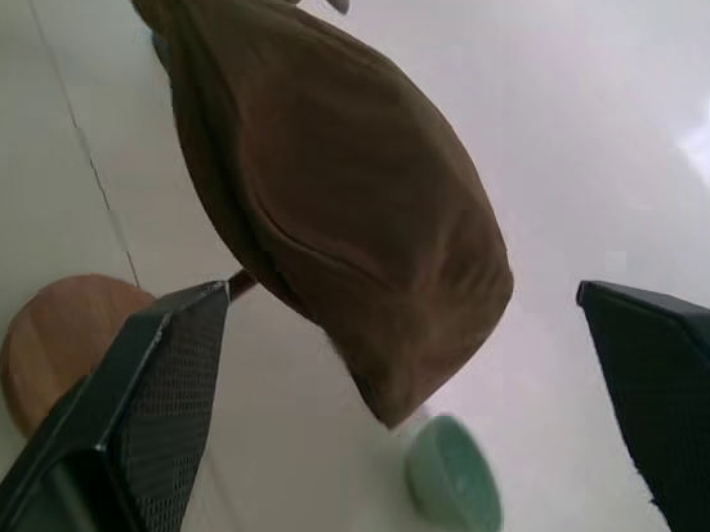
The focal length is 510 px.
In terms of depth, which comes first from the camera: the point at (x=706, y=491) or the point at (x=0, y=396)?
point at (x=706, y=491)
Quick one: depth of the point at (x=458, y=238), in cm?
16.9
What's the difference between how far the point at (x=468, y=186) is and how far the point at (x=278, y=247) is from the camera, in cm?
4.0
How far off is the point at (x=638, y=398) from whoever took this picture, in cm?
8.7
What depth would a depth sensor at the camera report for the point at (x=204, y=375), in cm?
9.0
